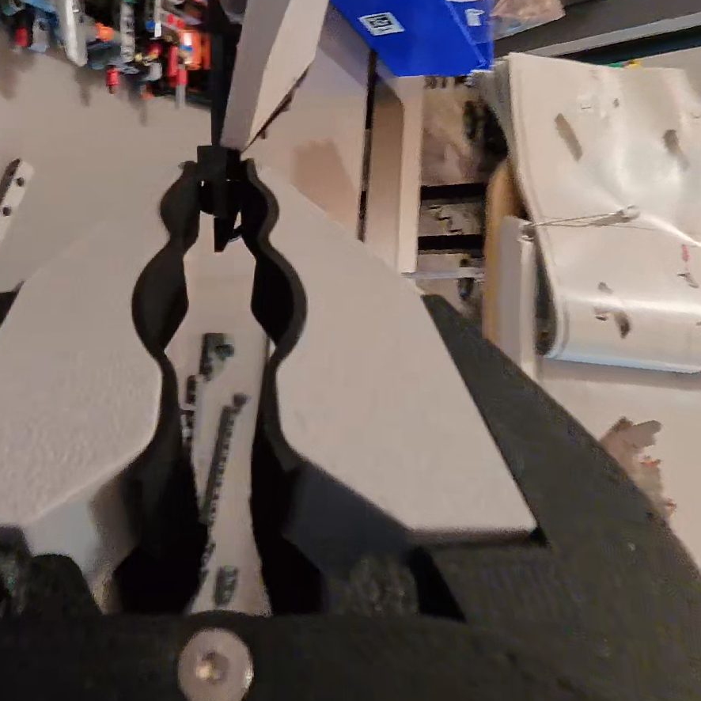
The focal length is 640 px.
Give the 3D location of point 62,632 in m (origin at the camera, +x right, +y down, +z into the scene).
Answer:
(-0.024, 0.022, 0.053)

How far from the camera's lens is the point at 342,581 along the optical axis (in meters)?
0.080

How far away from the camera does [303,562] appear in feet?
1.628

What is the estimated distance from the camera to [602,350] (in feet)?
1.512

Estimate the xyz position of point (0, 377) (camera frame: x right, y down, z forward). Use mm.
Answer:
(-44, 3, 74)

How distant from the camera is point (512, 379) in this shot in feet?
0.289

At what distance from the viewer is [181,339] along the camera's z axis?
15.78 inches

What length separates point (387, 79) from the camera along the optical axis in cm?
69.8

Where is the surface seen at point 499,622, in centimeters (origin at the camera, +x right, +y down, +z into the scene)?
(1.2, 2.3, 6.6)

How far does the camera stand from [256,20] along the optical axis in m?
0.115

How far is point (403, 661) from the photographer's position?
5.7 centimetres

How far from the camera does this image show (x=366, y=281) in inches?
3.88
